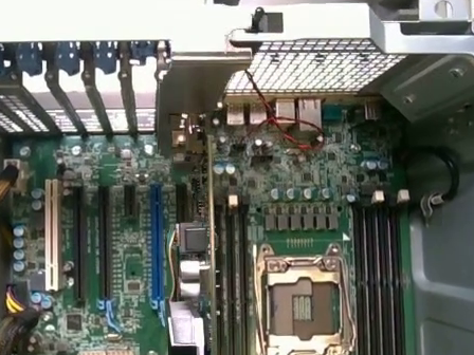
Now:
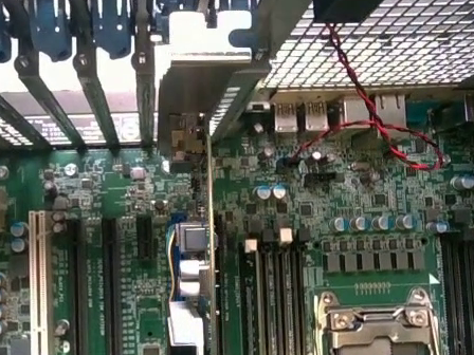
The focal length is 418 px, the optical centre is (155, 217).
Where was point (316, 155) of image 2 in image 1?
[258, 142]
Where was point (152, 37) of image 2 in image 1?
[131, 61]
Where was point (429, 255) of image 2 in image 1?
[342, 218]
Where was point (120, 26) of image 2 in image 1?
[110, 54]
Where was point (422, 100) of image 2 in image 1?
[338, 103]
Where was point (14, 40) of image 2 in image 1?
[44, 62]
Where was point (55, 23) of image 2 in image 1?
[70, 52]
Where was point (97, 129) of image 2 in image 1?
[96, 121]
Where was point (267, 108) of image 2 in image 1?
[220, 107]
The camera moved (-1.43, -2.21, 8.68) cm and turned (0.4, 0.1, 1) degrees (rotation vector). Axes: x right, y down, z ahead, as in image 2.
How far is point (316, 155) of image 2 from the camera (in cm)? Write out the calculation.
Same point in image 1: (258, 142)
Lens distortion: small
With the camera's turn undone = (258, 142) rotated by (-0.4, -0.1, -1) degrees = (256, 143)
Shift in x = 256 - 316 = -60 px
Pixels from centre = 256 - 155 = 101 px
Depth = (focal length · move right - pixels from centre · move ahead) / shift = (418 · (-1.43) - 101 · 8.68) / (-60) = (-597.74 - 876.68) / (-60) = -1474.42 / (-60) = 24.6 cm
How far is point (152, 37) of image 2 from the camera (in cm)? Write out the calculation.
Same point in image 1: (131, 61)
Lens distortion: small
With the camera's turn undone = (131, 61) rotated by (-0.4, -0.1, -1) degrees = (128, 65)
Shift in y = 65 - 37 = 28 px
Pixels from centre = 65 - 217 = -152 px
Depth = (focal length · move down - pixels from centre · move ahead) / shift = (418 · (-2.21) - (-152) · 8.68) / 28 = (-923.78 - (-1319.36)) / 28 = 395.58 / 28 = 14.1 cm
